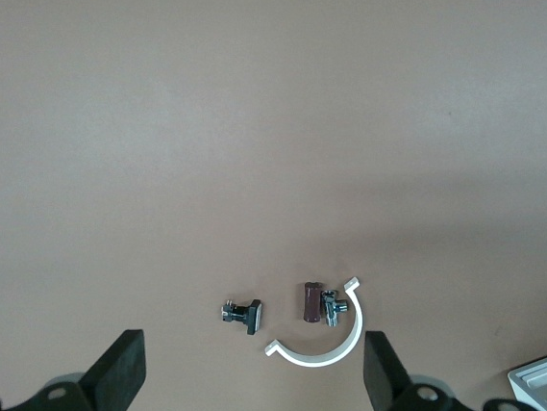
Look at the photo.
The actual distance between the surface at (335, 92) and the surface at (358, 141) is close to 3.3 in.
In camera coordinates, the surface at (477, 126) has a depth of 23.3 in.
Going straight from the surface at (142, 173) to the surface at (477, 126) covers 21.5 in.
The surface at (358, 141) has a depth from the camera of 23.5 in.
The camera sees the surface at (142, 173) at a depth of 24.0 in.
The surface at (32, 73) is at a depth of 23.3 in.
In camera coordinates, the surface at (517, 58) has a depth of 22.7 in.
